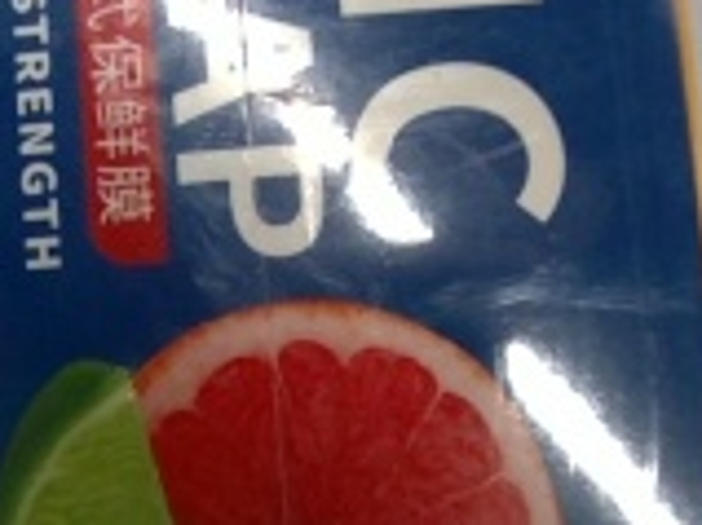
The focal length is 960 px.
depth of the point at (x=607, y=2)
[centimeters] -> The camera is 5.9 centimeters from the point at (x=607, y=2).
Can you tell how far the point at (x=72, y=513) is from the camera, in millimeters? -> It's roughly 53 millimeters from the lens.
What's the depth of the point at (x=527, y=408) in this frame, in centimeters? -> 5.5 centimeters or so.
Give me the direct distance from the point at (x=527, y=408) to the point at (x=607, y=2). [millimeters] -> That's roughly 24 millimeters.
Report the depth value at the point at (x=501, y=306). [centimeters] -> 5.6 centimeters.
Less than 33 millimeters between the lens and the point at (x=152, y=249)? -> No.
